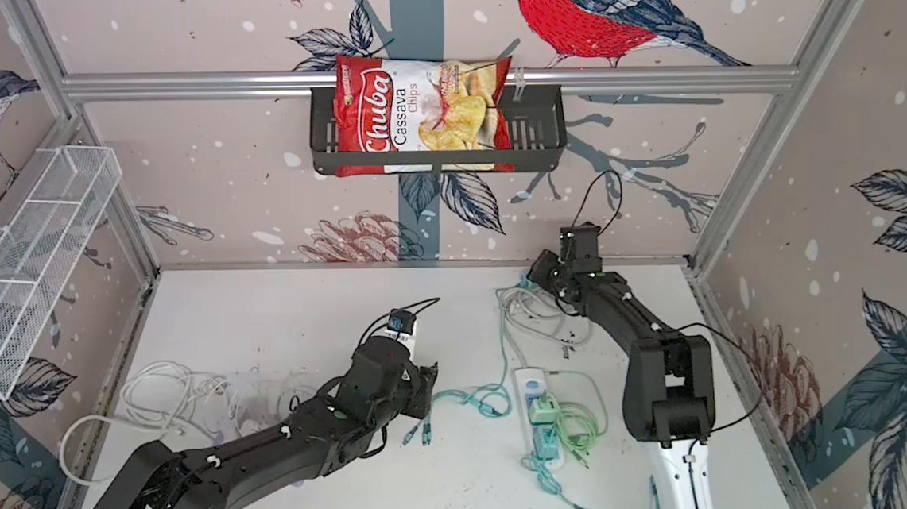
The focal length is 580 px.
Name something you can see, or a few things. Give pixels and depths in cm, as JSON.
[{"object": "green teal cable tangle", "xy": [495, 392], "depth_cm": 103.6}, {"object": "purple strip white cable", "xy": [187, 402], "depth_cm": 101.8}, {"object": "white wire mesh shelf", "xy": [21, 266], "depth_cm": 81.4}, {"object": "red cassava chips bag", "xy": [381, 104], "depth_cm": 90.5}]
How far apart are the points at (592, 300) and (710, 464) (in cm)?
28.2
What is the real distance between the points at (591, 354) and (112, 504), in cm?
86.9
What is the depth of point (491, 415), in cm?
100.3
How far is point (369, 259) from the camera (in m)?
1.286
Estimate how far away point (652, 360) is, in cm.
71.1
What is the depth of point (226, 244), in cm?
126.0
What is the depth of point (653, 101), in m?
1.029
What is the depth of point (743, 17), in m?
0.916
